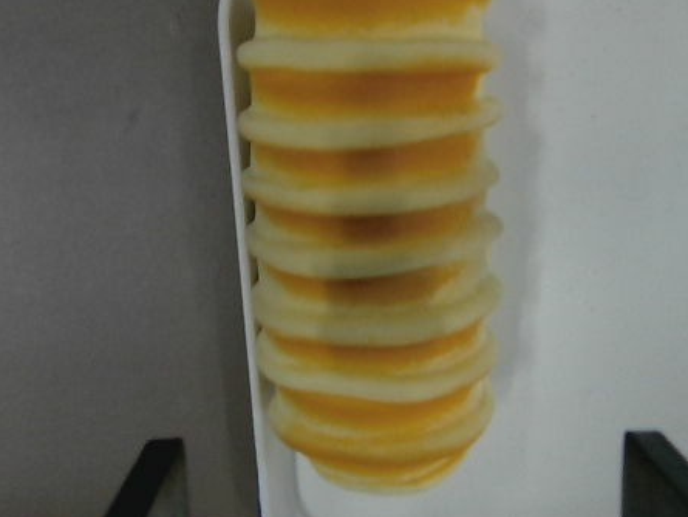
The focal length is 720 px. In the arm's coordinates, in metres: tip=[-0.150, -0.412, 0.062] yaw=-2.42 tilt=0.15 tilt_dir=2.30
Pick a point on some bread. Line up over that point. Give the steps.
Bread: at (367, 206)
Going straight down, the gripper lands at: (392, 396)
Error right in the picture ≈ -0.006 m
Error up in the picture ≈ 0.051 m
Picture right, in the arm's axes = (cos(yaw), sin(yaw)) = (cos(-2.42), sin(-2.42)) = (-0.751, -0.661)
Picture up, in the arm's axes = (-sin(yaw), cos(yaw)) = (0.661, -0.751)
Move = error right · picture right + error up · picture up = -0.006 · (-0.751, -0.661) + 0.051 · (0.661, -0.751) = (0.038, -0.034) m
Goal = tip + move = (-0.150, -0.412) + (0.038, -0.034) = (-0.112, -0.446) m
Distance to move = √(0.038² + (-0.034)²) = 0.051 m
Lined up already (within 0.02 m)? 0.051 ≥ 0.02, so no
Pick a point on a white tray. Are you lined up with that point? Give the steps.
White tray: at (654, 132)
Going straight down, the gripper lands at: (392, 396)
Error right in the picture ≈ 0.078 m
Error up in the picture ≈ 0.058 m
Picture right, in the arm's axes = (cos(yaw), sin(yaw)) = (cos(-2.42), sin(-2.42)) = (-0.751, -0.661)
Picture up, in the arm's axes = (-sin(yaw), cos(yaw)) = (0.661, -0.751)
Move = error right · picture right + error up · picture up = 0.078 · (-0.751, -0.661) + 0.058 · (0.661, -0.751) = (-0.020, -0.095) m
Goal = tip + move = (-0.150, -0.412) + (-0.020, -0.095) = (-0.170, -0.507) m
Distance to move = √((-0.020)² + (-0.095)²) = 0.097 m
Lined up (within 0.02 m)? 0.097 ≥ 0.02, so no
